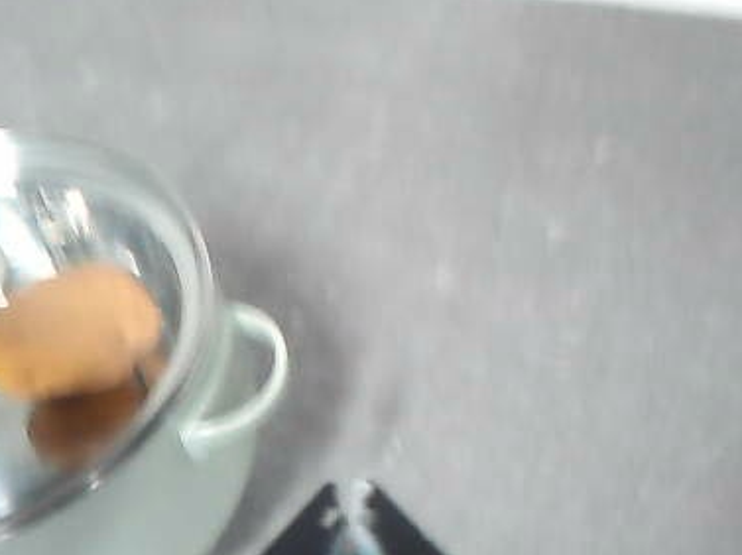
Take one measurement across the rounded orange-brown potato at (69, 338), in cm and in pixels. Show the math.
Real size ≈ 6.1 cm
Edges: (50, 279), (88, 393)
Apparent size = √((88 - 50)² + (393 - 279)²) = 120 px
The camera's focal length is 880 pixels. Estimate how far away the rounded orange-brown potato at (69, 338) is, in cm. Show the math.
Depth = focal length · real size / apparent size = 880 · 6.1 / 120 = 44.7 cm
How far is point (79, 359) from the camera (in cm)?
44.3
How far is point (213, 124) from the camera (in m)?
0.687
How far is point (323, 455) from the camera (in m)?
0.503
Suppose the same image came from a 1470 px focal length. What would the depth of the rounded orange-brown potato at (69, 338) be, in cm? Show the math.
Depth = focal length · real size / apparent size = 1470 · 6.1 / 120 = 74.7 cm
